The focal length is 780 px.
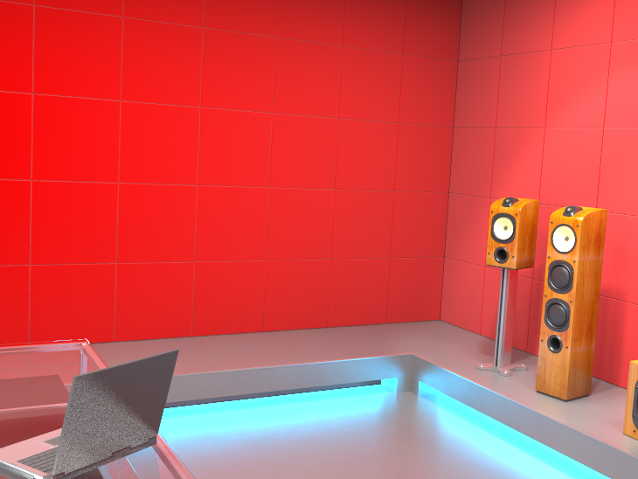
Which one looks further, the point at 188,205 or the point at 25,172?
the point at 188,205

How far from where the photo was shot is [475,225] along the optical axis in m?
5.64

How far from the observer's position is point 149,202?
4.92 meters

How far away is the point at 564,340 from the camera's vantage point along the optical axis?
4.12 metres

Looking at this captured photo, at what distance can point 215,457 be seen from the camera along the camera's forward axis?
3822mm

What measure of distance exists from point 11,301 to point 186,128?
4.83 ft

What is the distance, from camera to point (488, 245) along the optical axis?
15.2 feet

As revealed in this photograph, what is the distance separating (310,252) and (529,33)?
6.90 ft

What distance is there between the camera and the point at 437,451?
4.02m

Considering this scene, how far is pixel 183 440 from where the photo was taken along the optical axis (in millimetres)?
4032

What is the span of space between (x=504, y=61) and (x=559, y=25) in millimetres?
548

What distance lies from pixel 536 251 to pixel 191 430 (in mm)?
2486

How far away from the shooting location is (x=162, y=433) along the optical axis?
13.5ft

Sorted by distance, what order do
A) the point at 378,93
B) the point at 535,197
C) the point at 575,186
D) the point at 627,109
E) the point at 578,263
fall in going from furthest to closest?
the point at 378,93
the point at 535,197
the point at 575,186
the point at 627,109
the point at 578,263

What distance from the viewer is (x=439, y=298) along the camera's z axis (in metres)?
6.02

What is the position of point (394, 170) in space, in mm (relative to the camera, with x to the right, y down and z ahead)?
(558, -513, 5692)

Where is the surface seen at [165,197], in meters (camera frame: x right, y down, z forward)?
(-0.97, -0.26, 4.96)

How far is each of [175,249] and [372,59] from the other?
193cm

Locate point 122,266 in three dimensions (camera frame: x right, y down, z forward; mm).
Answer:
(-1222, 166, 4890)

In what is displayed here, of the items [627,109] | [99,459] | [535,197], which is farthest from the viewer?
[535,197]

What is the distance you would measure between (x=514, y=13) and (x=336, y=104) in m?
1.37

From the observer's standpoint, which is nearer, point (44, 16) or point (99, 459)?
point (99, 459)

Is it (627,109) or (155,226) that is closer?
(627,109)
